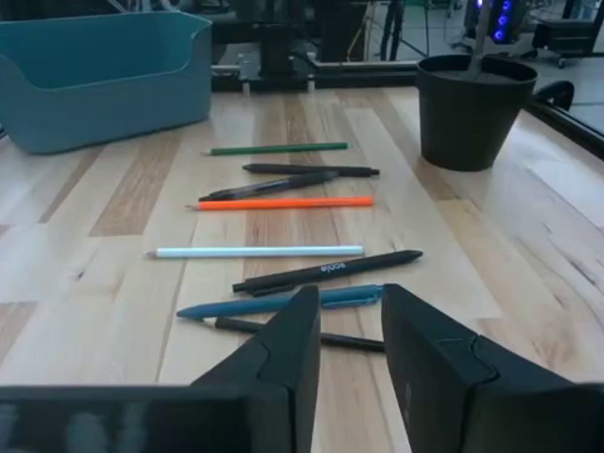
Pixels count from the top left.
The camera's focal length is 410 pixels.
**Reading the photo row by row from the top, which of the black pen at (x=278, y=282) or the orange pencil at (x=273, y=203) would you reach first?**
The orange pencil.

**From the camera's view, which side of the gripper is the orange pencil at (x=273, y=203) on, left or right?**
Left.

